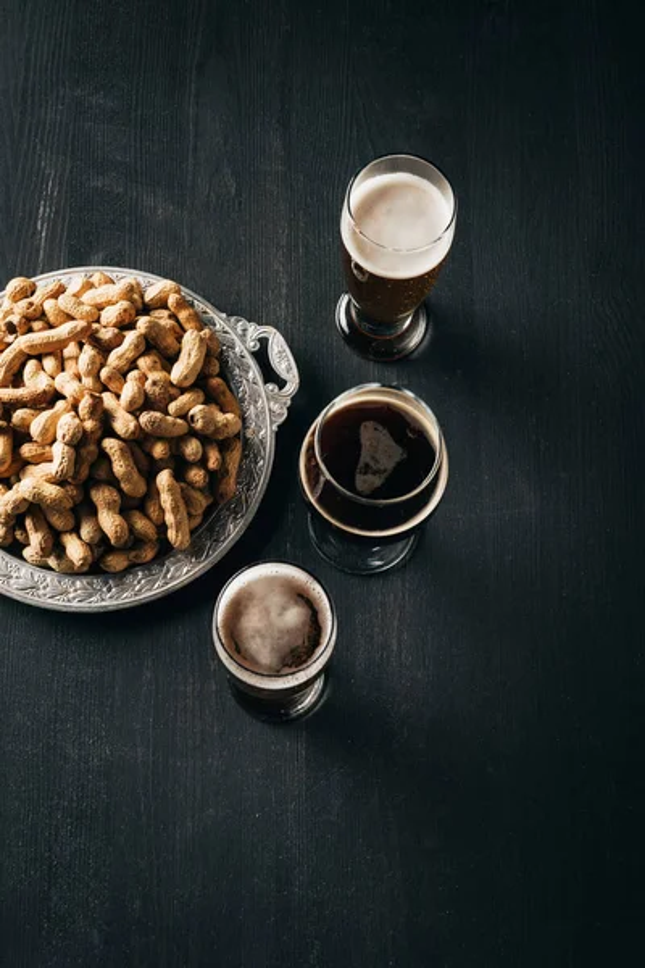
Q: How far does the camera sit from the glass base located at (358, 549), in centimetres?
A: Looks like 102.8 centimetres.
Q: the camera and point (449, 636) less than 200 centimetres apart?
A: Yes.
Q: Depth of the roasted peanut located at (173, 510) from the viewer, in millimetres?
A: Roughly 971 millimetres from the viewpoint.
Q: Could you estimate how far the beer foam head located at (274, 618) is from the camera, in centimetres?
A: Looks like 96.9 centimetres.
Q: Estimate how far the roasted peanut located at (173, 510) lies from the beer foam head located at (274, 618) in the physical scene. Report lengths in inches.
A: Approximately 3.3 inches.
